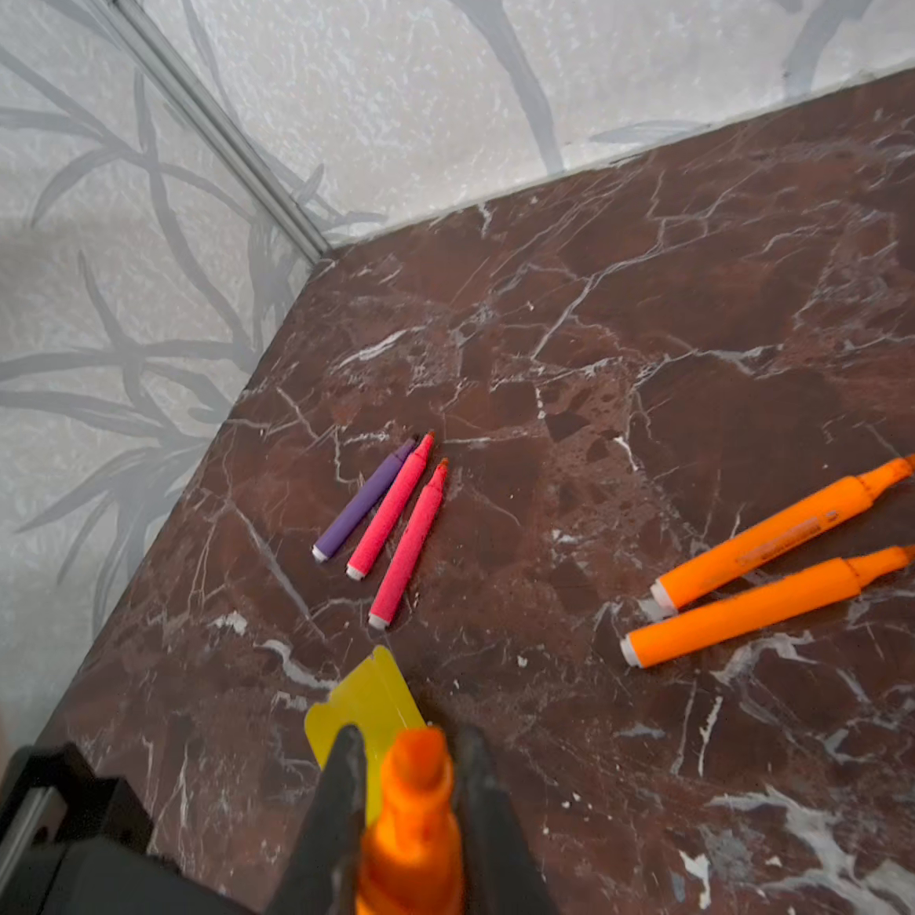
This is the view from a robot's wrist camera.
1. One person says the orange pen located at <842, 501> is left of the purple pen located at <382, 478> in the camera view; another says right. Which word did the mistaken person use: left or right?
left
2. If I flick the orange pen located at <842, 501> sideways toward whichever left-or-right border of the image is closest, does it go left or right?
right
